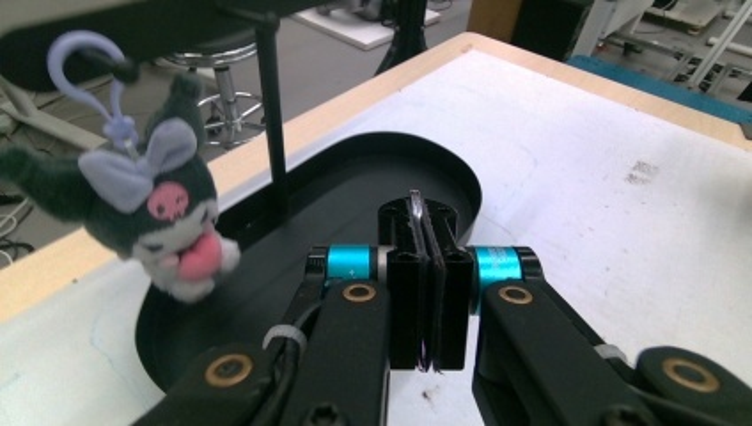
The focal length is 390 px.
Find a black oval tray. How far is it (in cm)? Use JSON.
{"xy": [364, 173], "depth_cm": 38.8}
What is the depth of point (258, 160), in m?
0.41
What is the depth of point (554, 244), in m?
0.34
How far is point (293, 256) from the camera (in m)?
0.31
